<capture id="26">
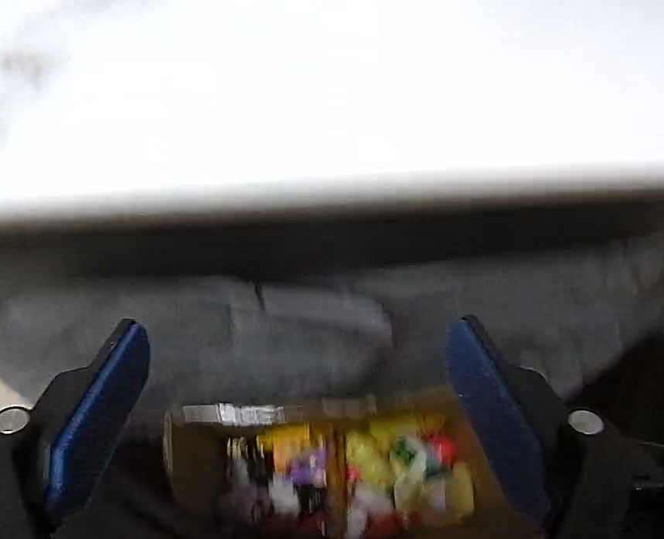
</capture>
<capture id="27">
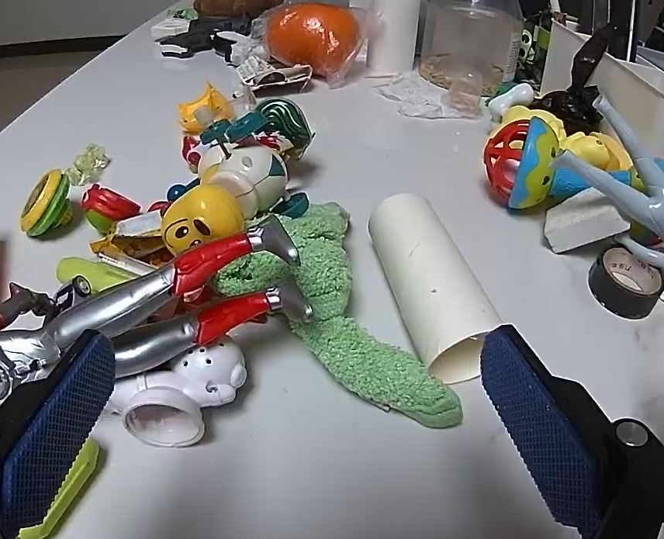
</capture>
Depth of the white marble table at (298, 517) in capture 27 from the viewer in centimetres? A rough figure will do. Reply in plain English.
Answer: Seen from the camera, the white marble table at (298, 517) in capture 27 lies at a depth of 16 centimeters.
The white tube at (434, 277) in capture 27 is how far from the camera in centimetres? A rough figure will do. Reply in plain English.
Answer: The distance from the camera to the white tube at (434, 277) in capture 27 is 22 centimeters.
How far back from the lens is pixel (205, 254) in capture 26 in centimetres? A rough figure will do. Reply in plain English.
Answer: As far as I can tell, pixel (205, 254) in capture 26 is 18 centimeters from the camera.
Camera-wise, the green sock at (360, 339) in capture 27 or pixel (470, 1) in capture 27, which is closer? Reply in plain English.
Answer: Measured from the camera, the closer of the green sock at (360, 339) in capture 27 and pixel (470, 1) in capture 27 is the green sock at (360, 339) in capture 27.
